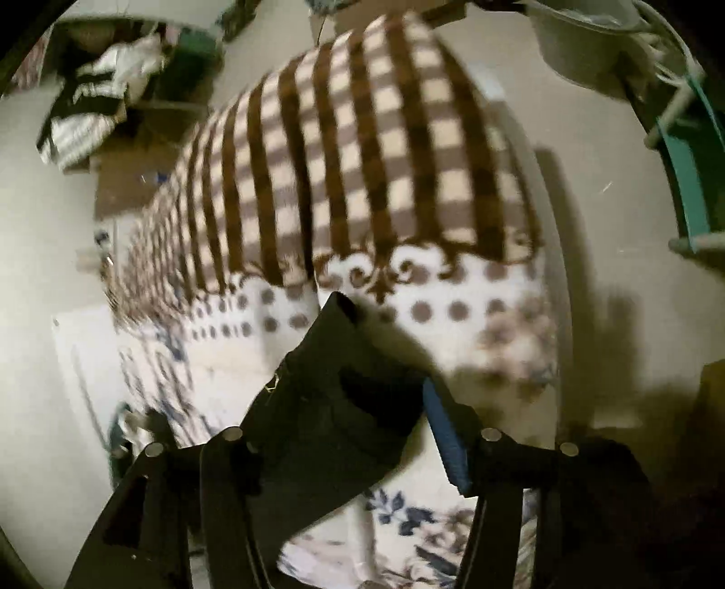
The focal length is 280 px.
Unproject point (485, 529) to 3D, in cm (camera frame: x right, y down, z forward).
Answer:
(2.6, 4.8, 4.1)

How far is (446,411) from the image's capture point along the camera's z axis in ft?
0.28

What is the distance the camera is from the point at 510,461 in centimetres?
6.1

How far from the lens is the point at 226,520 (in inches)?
1.66

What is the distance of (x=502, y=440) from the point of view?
68 mm

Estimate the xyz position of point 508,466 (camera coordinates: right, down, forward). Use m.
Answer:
(0.040, 0.043, 0.059)

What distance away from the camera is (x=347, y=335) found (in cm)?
11.6

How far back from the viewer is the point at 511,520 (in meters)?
0.04

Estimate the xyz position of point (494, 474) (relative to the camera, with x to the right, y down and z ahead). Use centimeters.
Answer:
(3.5, 4.4, 5.8)

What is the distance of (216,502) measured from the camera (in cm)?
4.6

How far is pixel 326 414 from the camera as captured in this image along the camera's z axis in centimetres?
11.1

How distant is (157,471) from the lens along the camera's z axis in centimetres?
5.2
